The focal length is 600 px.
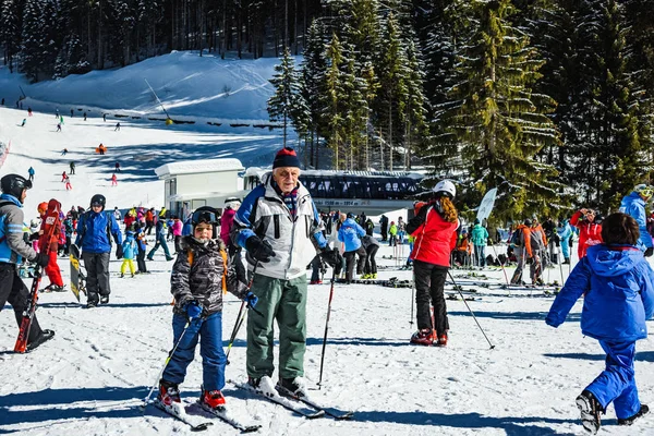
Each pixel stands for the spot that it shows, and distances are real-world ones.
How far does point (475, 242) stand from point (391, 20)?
33873mm

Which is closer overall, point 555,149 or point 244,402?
point 244,402

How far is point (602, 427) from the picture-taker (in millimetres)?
3926

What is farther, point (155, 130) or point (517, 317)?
point (155, 130)

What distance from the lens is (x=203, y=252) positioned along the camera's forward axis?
4223 millimetres

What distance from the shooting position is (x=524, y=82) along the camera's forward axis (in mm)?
26266

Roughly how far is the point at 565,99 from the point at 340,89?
56.5ft

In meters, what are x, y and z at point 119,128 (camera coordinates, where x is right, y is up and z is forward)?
(-23.13, 10.02, 66.44)

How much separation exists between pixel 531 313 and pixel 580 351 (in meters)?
3.21

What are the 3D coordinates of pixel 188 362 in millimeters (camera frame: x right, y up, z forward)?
(-982, -1020, 4215)

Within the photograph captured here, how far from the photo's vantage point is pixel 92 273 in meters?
9.94

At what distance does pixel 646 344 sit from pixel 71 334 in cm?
682

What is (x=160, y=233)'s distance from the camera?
722 inches

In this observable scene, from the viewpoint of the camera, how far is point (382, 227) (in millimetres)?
32219

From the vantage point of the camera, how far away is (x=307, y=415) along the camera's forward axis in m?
4.14

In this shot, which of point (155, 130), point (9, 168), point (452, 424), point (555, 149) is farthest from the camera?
point (155, 130)

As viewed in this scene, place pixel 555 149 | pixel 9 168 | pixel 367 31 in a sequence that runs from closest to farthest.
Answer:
pixel 555 149 < pixel 9 168 < pixel 367 31

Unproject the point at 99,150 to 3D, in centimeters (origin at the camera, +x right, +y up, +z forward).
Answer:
(-2103, 620, 5519)

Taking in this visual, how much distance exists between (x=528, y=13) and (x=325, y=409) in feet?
146

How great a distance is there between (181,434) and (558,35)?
40267 mm

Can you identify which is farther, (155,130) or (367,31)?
(155,130)

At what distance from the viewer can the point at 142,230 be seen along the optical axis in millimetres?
15867

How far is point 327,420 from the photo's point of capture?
4105 mm
